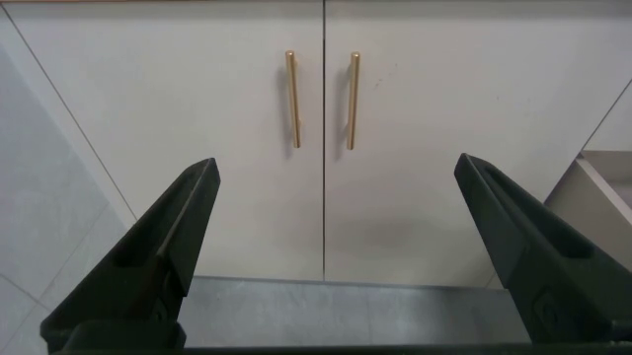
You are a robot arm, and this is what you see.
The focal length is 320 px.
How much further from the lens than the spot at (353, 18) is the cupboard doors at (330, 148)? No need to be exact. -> 13 centimetres.
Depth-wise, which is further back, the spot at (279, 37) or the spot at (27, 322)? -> The spot at (27, 322).
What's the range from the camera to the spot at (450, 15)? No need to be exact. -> 35 centimetres.
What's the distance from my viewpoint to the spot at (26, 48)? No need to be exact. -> 41 centimetres.
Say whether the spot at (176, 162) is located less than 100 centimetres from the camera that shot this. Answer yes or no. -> Yes.
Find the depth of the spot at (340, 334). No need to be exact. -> 79 centimetres.
